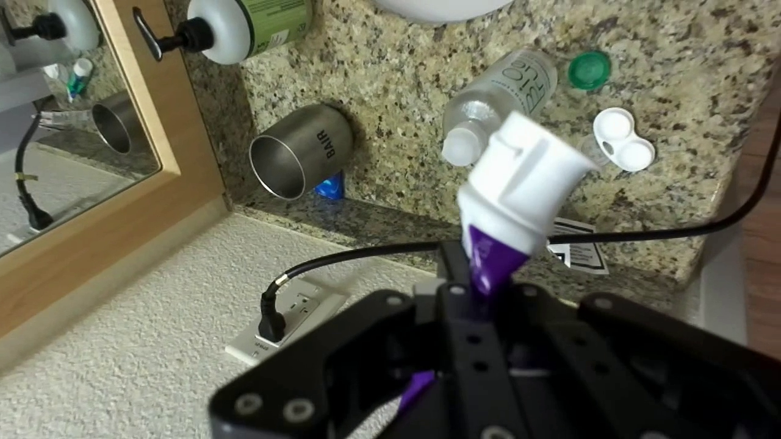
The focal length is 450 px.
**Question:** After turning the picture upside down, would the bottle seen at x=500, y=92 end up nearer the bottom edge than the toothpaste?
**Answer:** yes

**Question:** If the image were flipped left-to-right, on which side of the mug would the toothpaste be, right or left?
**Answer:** left

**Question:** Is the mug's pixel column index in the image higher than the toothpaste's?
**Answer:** no

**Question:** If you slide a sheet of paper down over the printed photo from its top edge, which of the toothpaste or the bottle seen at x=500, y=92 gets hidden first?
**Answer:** the bottle

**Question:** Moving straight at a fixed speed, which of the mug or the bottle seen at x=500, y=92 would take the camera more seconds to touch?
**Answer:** the mug

